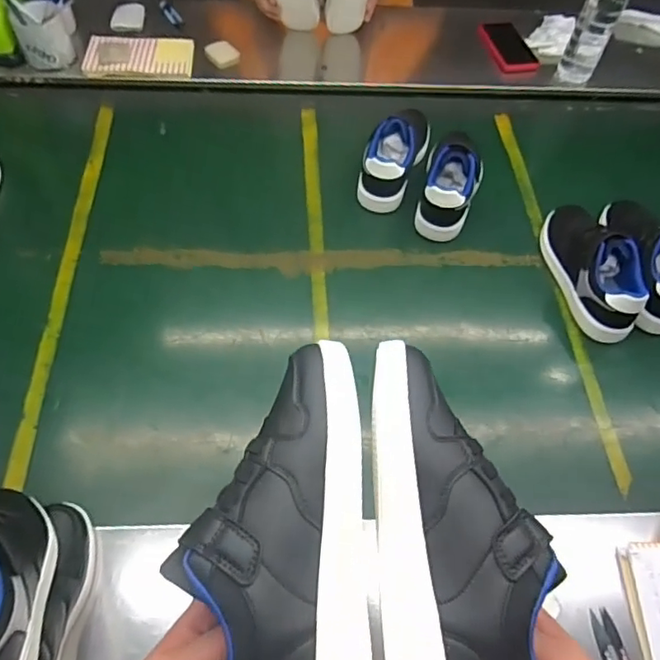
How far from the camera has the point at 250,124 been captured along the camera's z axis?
973 millimetres

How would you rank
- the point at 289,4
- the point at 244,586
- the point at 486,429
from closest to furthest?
the point at 244,586
the point at 486,429
the point at 289,4

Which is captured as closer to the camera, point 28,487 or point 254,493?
point 254,493

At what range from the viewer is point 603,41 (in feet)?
3.19

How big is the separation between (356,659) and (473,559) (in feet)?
0.25

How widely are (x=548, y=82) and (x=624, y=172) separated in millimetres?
222

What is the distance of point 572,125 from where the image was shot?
1067mm

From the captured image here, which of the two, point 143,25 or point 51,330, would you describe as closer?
point 51,330

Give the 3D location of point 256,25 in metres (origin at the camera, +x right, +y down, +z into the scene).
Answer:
(-0.152, -0.633, 1.169)

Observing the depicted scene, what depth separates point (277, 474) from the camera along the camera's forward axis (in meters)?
0.30

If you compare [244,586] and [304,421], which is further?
[304,421]

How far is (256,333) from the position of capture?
2.425ft

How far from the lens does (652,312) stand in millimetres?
758

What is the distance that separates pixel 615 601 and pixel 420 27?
1.12 meters

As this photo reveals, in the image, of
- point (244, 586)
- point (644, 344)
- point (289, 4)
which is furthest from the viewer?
point (289, 4)

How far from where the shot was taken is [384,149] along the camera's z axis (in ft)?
2.86

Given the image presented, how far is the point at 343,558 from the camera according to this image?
29.4 cm

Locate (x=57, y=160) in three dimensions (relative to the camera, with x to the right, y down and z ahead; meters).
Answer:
(-0.543, -0.338, 1.117)

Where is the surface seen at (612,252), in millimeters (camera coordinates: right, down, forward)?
(376, -104, 747)

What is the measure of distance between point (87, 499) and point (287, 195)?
524 mm

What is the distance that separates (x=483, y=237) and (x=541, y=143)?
0.863ft

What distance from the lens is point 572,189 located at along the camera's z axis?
1083mm

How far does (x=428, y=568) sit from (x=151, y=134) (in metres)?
0.86
